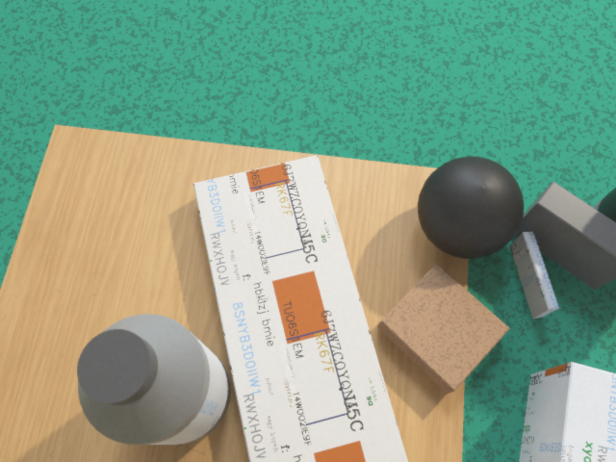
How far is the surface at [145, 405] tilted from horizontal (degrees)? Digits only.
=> 57
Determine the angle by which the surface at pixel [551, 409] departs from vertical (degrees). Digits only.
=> 0
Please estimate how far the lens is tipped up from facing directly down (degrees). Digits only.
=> 21
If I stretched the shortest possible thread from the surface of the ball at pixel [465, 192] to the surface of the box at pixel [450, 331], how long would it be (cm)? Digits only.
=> 0.9
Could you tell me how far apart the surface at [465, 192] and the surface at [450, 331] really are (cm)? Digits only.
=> 8.7
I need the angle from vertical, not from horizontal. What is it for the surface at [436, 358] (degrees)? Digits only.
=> 90
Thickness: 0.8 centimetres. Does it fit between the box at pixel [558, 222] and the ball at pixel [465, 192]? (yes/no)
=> No
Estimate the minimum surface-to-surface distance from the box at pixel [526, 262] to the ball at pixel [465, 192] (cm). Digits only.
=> 0.6
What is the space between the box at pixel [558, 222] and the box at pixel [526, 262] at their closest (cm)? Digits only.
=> 0.4
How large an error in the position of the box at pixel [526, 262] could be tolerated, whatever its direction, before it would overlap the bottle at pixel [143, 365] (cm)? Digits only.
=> 20.4
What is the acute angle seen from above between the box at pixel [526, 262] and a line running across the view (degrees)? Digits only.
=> 80
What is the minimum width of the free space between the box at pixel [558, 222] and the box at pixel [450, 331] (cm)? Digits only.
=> 6.3
